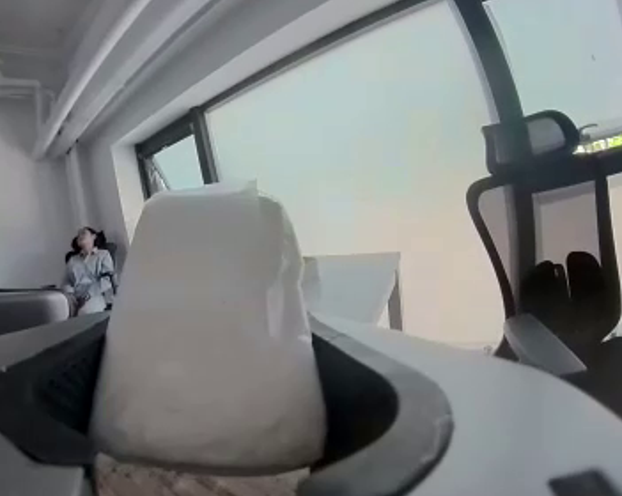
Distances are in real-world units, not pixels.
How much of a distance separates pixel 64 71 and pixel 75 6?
70.5 cm

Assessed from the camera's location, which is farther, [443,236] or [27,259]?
[27,259]

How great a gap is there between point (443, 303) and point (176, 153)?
82.89 inches

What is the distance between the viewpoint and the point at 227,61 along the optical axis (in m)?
1.043

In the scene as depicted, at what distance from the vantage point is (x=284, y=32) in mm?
943

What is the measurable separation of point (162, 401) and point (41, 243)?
3183 mm

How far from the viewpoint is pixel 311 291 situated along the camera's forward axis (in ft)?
2.926

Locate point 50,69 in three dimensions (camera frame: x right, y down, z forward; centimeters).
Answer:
(-257.5, -177.5, 146.2)

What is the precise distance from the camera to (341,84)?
1219 millimetres

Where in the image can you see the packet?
(209, 335)

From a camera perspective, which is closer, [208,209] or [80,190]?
[208,209]

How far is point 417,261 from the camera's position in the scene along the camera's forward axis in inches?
54.36

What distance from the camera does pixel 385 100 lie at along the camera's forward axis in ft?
3.856

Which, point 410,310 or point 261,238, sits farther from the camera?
point 410,310

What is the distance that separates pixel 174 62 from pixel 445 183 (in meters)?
1.580

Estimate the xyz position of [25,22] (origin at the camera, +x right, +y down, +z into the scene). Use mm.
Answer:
(-2400, -1960, 907)

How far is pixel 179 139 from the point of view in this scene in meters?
1.704

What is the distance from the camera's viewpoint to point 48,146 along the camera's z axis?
1554mm
